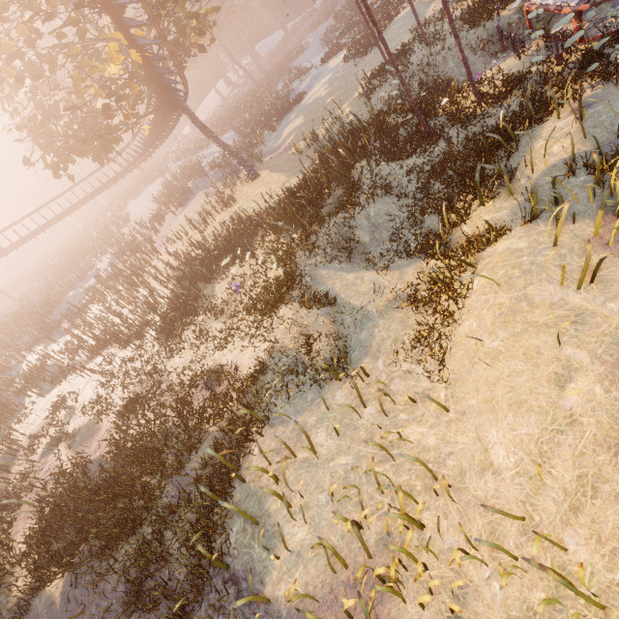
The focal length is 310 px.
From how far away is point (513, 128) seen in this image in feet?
32.6

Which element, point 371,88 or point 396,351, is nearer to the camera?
point 396,351

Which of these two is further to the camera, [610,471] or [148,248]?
[148,248]

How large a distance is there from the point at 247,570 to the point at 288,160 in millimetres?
22212

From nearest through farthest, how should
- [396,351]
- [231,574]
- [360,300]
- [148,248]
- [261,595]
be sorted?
[261,595]
[231,574]
[396,351]
[360,300]
[148,248]

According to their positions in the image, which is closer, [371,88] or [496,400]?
[496,400]

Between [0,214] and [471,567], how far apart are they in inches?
4299

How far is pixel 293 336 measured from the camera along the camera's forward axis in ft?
32.8

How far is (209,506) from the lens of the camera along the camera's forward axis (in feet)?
23.4

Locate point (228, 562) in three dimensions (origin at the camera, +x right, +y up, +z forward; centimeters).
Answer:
(-164, -514, 629)

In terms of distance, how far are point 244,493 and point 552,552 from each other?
5.78m

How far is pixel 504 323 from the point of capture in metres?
6.60

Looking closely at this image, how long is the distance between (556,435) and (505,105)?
11643 mm

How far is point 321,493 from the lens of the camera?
6715mm

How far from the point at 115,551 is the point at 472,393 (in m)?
9.65

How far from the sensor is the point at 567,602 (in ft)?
13.5

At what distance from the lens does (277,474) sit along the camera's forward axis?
728 centimetres

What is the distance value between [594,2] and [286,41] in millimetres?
82107

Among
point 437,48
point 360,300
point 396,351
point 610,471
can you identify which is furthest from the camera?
point 437,48

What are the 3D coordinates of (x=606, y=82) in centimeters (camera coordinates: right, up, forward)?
(863, 658, 898)

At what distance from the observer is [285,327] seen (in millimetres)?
9820

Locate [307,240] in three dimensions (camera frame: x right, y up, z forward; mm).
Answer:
(-96, 2735, 12242)

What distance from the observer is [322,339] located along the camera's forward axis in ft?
30.8
